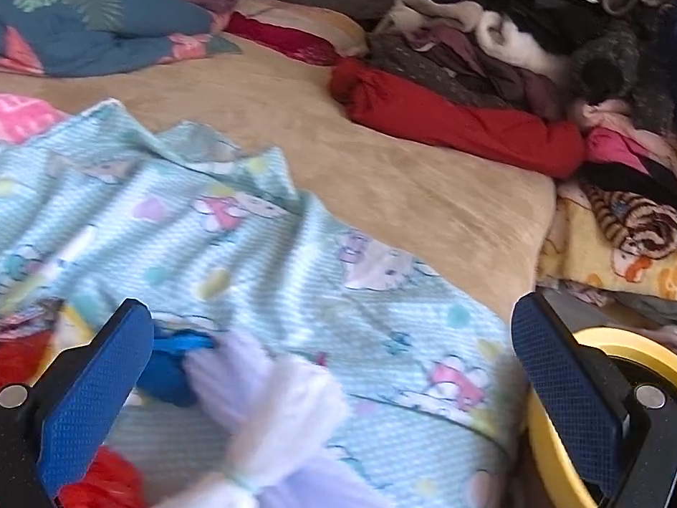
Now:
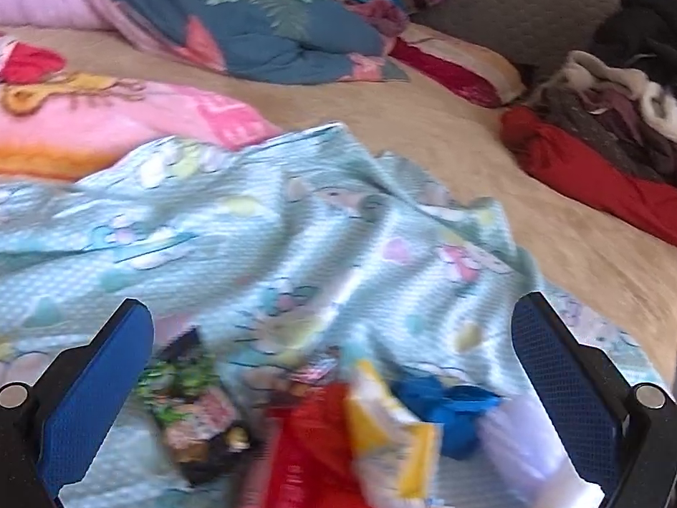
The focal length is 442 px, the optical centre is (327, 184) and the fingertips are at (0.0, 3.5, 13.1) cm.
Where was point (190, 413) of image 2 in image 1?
out of view
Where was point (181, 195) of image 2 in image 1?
out of view
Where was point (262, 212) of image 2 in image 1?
[20, 191]
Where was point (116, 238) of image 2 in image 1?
out of view
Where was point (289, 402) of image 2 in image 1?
out of view
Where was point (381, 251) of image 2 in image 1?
[131, 210]
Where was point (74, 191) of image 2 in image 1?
out of view
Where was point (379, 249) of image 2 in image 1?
[126, 209]
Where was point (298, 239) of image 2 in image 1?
[45, 209]
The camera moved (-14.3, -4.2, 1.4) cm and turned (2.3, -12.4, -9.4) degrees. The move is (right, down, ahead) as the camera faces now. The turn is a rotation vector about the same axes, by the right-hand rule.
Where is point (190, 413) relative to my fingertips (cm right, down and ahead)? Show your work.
Match in image 1: out of view, so can't triangulate
Depth by eye ≈ 19.8 cm
Right of the camera ≈ -7.0 cm
Down from the camera ≈ 11.8 cm
From the fingertips = (right, down, depth) - fingertips = (-7.0, 11.8, 19.8) - (0.0, 3.5, 13.1) = (-7.0, 8.3, 6.7) cm
Between the fingers? no
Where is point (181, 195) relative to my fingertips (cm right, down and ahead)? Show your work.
Match in image 1: out of view, so can't triangulate
Depth by eye ≈ 35.6 cm
Right of the camera ≈ -12.2 cm
Down from the camera ≈ 0.9 cm
From the fingertips = (right, down, depth) - fingertips = (-12.2, 0.9, 35.6) - (0.0, 3.5, 13.1) = (-12.2, -2.6, 22.5) cm
Between the fingers? no
